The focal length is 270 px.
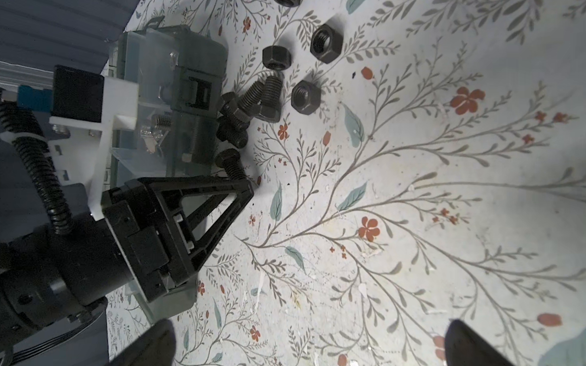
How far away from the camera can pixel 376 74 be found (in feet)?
0.56

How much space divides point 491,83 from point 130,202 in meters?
0.23

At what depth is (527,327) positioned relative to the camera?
0.12 m

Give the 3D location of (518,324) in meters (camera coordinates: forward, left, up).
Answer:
(0.123, -0.108, -0.063)

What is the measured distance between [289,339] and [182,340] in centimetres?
21.6

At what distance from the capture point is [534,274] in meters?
0.12

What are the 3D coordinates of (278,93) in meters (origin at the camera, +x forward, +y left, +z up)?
(0.230, 0.012, 0.071)

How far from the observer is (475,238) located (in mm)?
135

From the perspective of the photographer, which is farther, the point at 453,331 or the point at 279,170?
the point at 279,170

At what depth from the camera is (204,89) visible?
0.28 meters

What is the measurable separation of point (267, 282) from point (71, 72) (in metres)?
0.20

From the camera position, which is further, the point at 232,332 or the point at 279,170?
the point at 232,332

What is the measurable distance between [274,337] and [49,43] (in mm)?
728

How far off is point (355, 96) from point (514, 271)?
0.13 m

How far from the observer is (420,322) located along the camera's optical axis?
155 millimetres

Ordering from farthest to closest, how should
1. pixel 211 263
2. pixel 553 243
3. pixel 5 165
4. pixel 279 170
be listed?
pixel 5 165 > pixel 211 263 > pixel 279 170 > pixel 553 243

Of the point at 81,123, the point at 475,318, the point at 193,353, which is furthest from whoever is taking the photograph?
the point at 193,353

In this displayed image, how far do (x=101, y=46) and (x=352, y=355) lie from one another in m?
0.76

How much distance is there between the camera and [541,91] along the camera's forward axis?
0.12 metres

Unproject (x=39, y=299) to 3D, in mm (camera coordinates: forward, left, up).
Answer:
(173, 150, -65)

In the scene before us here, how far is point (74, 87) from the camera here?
180 millimetres

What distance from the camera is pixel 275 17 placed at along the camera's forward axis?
24.0 centimetres

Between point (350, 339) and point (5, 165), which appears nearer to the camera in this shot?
point (350, 339)
